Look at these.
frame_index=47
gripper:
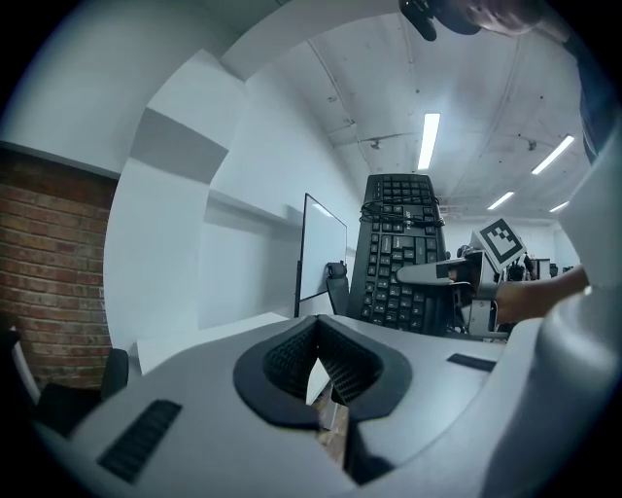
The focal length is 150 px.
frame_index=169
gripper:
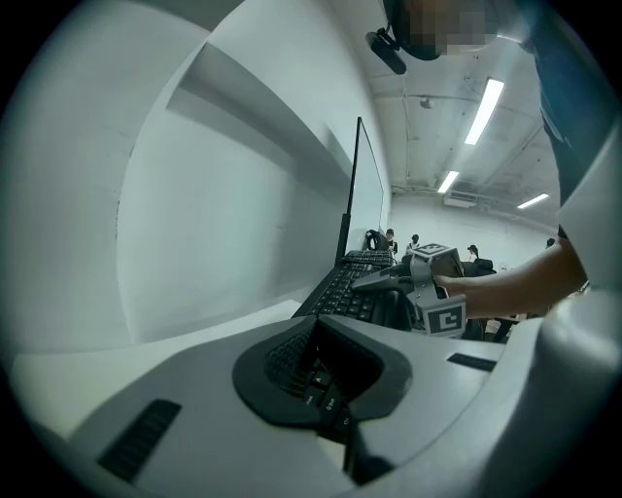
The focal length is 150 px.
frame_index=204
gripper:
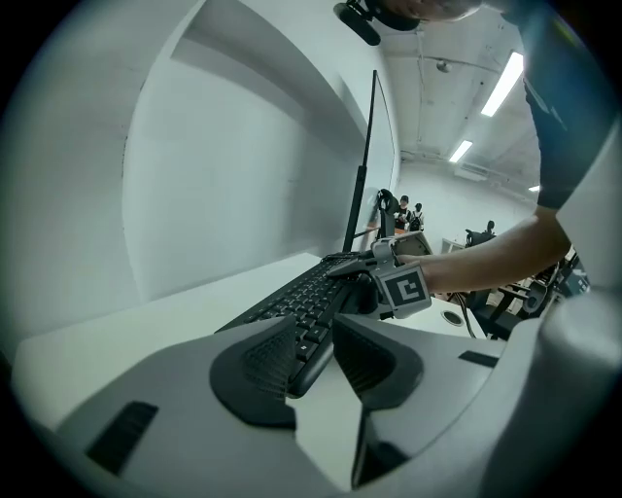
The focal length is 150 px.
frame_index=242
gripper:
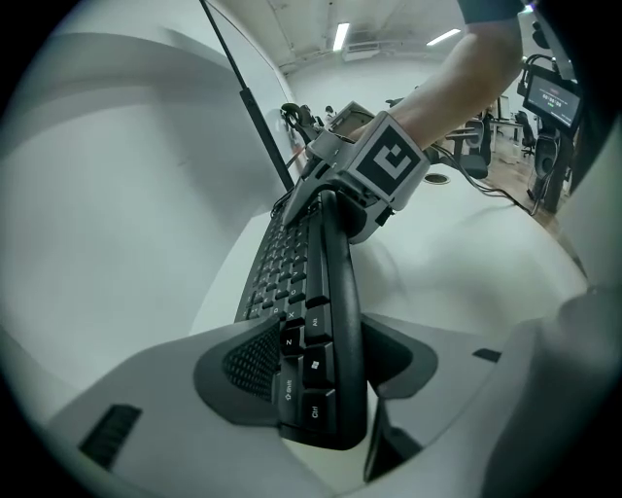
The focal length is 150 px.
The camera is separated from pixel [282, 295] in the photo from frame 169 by 80.8 cm.
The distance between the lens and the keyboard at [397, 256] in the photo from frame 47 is 21.5 cm.
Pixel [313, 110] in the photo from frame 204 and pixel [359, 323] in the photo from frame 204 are 88.7 cm apart.
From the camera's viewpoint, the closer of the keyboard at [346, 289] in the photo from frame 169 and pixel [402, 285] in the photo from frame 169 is pixel [402, 285] in the photo from frame 169.
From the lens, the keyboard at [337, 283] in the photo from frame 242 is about 11.5 cm away.
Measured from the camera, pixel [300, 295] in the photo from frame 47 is 108.8 cm away.
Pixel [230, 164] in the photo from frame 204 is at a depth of 39.7 cm.
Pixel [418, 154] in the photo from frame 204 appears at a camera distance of 310.8 cm.
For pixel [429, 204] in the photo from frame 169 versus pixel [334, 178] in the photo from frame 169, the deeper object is pixel [429, 204] in the photo from frame 169.
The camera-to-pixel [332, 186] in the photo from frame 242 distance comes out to 17.0 cm.
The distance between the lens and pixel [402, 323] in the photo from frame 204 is 26.9 cm.
